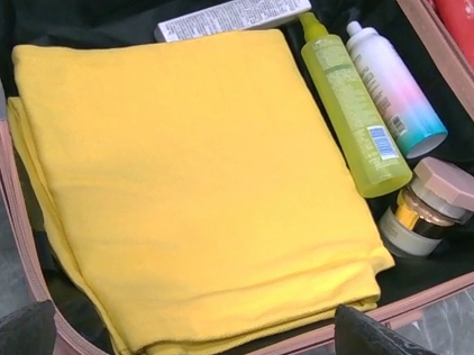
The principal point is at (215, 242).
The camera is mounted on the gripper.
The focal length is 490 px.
quick one: x, y, z of the lime-green tube from the camera in cm? axes x forward, y right, z up.
(42.0, 14.3, 6.2)
